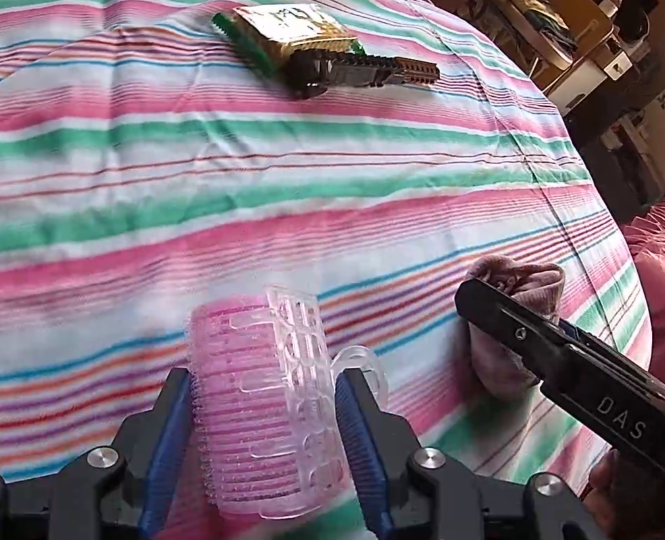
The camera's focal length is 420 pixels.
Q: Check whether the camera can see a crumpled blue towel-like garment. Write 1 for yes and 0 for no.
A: 0
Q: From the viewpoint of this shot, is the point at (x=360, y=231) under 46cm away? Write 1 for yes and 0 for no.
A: 1
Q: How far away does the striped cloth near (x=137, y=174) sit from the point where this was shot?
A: Approximately 15.1cm.
